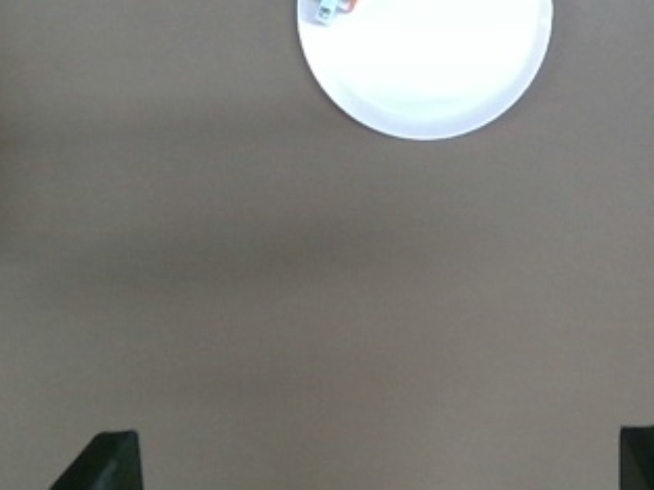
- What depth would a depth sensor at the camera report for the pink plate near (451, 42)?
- About 58.4 cm
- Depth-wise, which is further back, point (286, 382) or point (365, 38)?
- Point (286, 382)
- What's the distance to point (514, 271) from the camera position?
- About 63.2 cm
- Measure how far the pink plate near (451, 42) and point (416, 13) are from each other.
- About 3.4 cm
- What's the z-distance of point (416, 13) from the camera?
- About 58.2 cm
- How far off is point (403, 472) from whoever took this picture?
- About 69.2 cm
